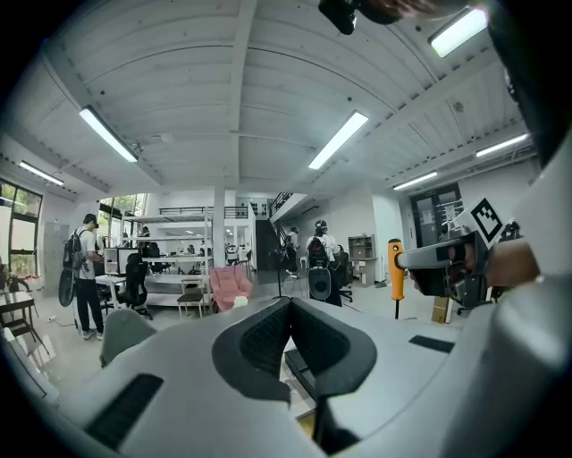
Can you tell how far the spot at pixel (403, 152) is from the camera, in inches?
Looks like 82.4 inches.

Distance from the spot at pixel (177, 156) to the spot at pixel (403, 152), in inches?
Approximately 175.1 inches.

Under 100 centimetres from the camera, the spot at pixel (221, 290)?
No.

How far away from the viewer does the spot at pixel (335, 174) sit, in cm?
It's about 293.2 centimetres away.

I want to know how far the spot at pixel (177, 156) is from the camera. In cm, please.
Roughly 189.3 centimetres.

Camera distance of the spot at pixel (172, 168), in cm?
219.2 centimetres from the camera.

